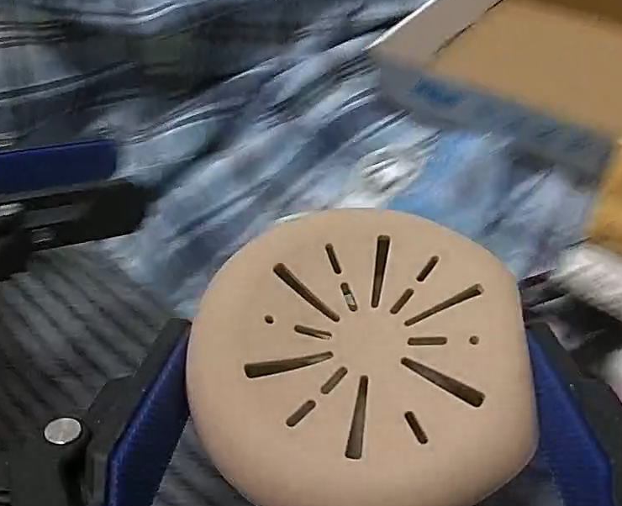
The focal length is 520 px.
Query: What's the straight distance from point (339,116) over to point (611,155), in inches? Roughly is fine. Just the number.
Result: 7
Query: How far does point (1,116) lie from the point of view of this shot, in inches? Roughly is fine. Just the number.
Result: 11
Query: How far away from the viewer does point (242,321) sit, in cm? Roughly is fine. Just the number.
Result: 11
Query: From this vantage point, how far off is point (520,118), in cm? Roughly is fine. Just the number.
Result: 25
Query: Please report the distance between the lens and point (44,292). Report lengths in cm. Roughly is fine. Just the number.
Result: 22
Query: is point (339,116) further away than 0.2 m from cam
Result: yes
